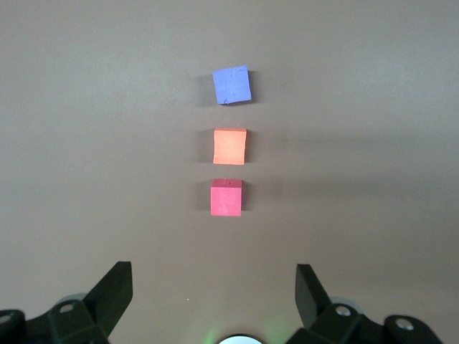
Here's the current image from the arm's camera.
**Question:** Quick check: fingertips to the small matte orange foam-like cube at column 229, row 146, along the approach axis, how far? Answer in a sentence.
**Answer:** The remaining forward travel before the fingers are even with the small matte orange foam-like cube at column 229, row 146 is 14.3 inches.

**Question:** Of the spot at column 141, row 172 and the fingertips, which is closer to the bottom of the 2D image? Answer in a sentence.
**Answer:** The fingertips are closer to the bottom edge than the spot at column 141, row 172.

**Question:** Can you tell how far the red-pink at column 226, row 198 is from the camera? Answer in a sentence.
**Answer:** The camera depth at the red-pink at column 226, row 198 is 21.4 inches.

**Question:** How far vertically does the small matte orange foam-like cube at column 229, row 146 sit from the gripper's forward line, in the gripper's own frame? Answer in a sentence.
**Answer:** In the wrist view, the vertical jog that puts the tool tip in line with the small matte orange foam-like cube at column 229, row 146 is 3.3 inches up.

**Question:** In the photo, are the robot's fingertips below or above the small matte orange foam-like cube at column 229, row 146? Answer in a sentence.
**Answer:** In the photo, the robot's fingertips are below the small matte orange foam-like cube at column 229, row 146.

